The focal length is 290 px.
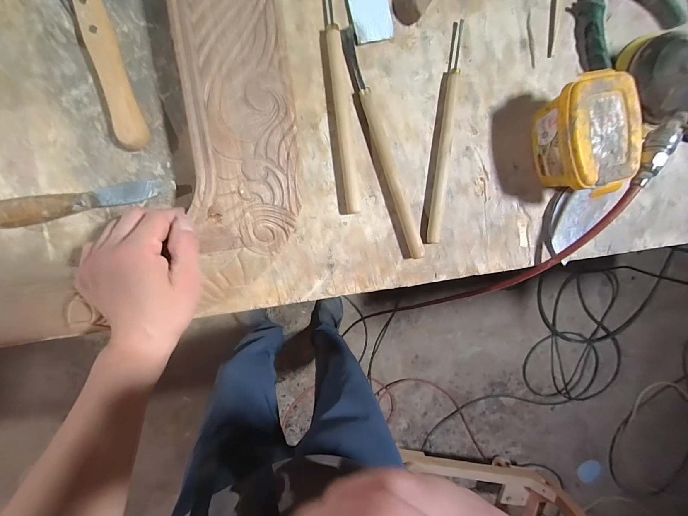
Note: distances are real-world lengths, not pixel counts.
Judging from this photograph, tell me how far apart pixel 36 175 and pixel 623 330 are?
6.836 feet

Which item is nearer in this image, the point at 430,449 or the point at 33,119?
the point at 33,119

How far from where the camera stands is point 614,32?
0.361 meters

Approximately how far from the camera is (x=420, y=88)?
33.1cm

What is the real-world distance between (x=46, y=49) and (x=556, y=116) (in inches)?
20.22

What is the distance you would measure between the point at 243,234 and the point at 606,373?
2.022m

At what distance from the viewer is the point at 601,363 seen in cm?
150.4

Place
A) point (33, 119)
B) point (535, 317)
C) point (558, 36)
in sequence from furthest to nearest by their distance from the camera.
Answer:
point (535, 317)
point (558, 36)
point (33, 119)

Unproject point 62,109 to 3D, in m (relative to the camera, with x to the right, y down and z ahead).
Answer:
(-0.279, -0.147, 0.292)

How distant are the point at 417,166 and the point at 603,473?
2276 mm

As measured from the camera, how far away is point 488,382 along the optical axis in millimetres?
1394

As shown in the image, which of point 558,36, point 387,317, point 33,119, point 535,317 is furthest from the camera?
point 535,317

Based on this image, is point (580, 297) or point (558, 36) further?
point (580, 297)

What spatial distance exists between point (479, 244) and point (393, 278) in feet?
0.374

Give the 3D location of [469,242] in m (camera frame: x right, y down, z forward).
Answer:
(0.151, -0.018, 0.356)

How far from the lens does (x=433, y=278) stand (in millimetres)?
353

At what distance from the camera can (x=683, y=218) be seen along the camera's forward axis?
397 mm

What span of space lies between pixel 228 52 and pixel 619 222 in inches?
19.65

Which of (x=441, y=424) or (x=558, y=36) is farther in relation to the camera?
(x=441, y=424)

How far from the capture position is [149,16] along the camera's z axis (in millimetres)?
294

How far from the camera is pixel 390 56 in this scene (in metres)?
0.323

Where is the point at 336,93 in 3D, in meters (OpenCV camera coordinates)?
(-0.008, -0.172, 0.308)

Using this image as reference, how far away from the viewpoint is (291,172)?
1.000 ft
